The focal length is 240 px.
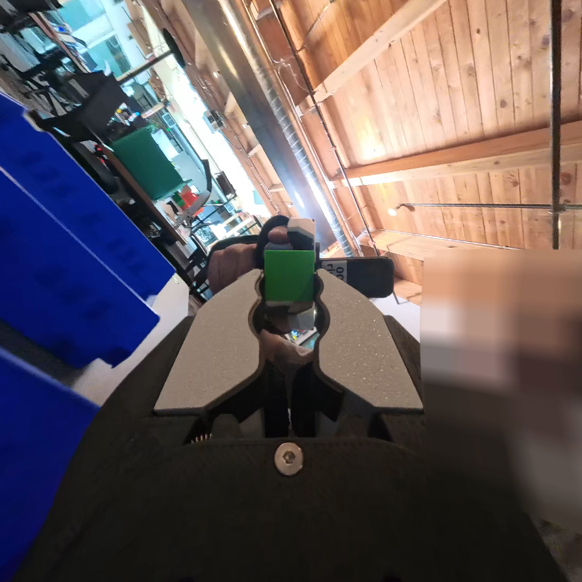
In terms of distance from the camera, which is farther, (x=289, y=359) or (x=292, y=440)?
(x=289, y=359)

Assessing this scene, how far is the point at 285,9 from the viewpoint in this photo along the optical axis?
3196 millimetres

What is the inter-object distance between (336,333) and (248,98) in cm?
472.8

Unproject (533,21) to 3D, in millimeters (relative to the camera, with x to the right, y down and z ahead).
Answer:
(1619, -1793, 1627)

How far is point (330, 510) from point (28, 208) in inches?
11.19

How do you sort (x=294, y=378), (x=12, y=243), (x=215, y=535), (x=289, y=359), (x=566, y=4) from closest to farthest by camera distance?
(x=215, y=535) < (x=12, y=243) < (x=294, y=378) < (x=289, y=359) < (x=566, y=4)

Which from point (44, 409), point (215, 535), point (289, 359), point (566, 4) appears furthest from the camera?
point (566, 4)

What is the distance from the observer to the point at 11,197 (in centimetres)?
19.0

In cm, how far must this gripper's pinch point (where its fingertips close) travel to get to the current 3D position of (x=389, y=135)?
380.1

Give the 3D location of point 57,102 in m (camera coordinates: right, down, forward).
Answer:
(-3.563, -2.887, 3.730)

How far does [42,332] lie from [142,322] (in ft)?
0.281

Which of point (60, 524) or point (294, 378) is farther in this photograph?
point (294, 378)

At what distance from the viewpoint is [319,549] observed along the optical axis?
0.039 meters

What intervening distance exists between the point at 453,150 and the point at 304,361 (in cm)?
309.8

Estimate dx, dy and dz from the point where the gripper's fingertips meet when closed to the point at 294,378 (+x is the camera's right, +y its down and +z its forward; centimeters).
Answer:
(0.5, 12.2, 17.2)

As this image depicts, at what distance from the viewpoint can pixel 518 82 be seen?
1866mm

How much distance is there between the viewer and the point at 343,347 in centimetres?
8.0

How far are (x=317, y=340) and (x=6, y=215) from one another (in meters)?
0.269

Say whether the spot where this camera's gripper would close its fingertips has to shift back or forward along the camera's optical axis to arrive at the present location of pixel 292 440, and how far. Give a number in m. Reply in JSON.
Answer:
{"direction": "back", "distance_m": 0.091}

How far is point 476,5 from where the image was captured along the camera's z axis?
5.896 feet

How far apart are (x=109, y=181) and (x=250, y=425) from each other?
2478mm

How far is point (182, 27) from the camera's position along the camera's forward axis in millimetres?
4797

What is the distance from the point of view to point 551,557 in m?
0.041

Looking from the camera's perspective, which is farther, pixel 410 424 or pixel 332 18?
pixel 332 18

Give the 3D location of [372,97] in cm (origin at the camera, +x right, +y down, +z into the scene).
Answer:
(100.0, -236.3, 297.7)

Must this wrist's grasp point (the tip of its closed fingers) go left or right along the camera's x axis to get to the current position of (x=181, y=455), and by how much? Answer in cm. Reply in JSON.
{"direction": "left", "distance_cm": 2.2}

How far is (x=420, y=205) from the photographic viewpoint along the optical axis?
3.445 metres
